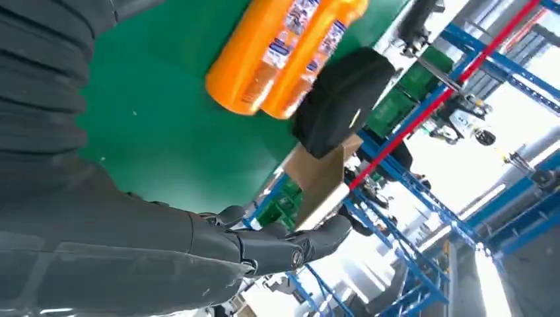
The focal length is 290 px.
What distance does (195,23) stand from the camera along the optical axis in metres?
0.330

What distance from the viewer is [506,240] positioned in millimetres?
2512

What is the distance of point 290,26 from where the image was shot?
349mm

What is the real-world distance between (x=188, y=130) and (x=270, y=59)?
190 mm

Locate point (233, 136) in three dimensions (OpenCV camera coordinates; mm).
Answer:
(-96, -50, 591)

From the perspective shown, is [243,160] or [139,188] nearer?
[139,188]

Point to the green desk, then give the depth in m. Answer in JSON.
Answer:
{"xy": [165, 132], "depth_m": 0.431}

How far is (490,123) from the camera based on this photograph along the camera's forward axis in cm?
402.2

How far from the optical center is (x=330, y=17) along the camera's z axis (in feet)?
1.335

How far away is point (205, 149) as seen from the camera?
0.550 m

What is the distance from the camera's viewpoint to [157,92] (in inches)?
14.33

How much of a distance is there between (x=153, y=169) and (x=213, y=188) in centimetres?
23.9

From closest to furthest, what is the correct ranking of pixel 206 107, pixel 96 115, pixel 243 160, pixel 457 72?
pixel 96 115 < pixel 206 107 < pixel 243 160 < pixel 457 72

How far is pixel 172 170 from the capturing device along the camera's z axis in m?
0.522

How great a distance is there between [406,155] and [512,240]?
1233 millimetres

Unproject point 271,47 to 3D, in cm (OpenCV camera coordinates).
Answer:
(-1.0, -14.2, 35.6)

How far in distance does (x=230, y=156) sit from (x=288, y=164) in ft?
1.322

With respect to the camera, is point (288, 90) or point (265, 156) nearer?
point (288, 90)
